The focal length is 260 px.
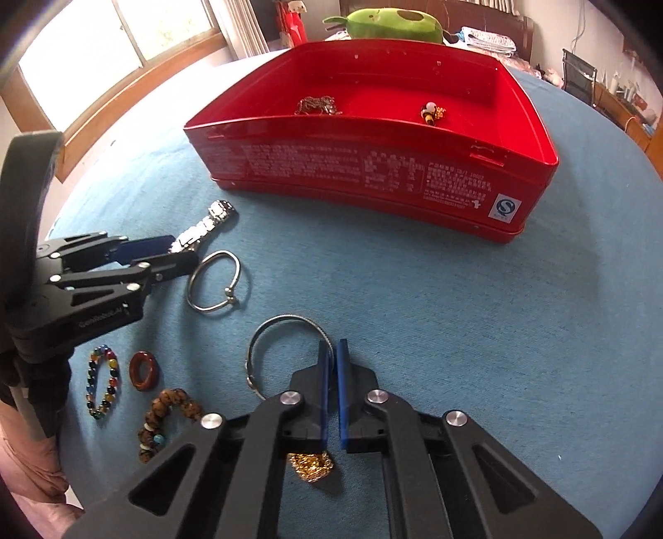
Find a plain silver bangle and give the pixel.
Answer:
(218, 282)

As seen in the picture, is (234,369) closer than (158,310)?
Yes

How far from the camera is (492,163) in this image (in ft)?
0.308

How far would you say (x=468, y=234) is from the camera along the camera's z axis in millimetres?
144

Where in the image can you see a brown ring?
[143, 371]

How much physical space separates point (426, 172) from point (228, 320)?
14.1 centimetres

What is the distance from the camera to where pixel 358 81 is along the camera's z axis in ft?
0.837

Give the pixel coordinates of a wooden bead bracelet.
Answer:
[165, 419]

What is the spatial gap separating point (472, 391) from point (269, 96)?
0.318 metres

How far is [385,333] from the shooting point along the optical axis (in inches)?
5.02

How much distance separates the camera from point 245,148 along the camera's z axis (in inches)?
5.72

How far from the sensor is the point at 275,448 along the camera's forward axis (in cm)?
5.7

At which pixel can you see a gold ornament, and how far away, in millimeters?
(310, 467), 101 millimeters

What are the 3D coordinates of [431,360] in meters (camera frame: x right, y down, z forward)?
(0.051, 0.039, 0.118)

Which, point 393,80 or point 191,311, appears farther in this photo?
point 393,80

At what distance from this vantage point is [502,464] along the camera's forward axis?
4.3 cm

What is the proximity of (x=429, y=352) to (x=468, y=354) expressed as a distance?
0.022m

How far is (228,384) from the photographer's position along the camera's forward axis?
0.128 m

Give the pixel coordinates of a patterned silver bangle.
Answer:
(281, 327)

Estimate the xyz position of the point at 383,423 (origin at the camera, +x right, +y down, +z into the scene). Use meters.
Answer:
(0.017, 0.045, 0.072)

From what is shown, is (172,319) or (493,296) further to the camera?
(172,319)

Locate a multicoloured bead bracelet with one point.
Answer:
(101, 384)

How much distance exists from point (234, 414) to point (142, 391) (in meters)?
0.079
